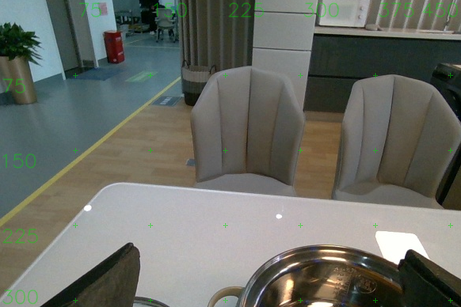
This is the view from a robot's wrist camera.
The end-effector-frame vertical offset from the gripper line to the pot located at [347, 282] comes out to 240 mm down.
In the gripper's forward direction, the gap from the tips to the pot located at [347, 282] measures 216 mm.
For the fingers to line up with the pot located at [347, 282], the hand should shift 132 mm right.
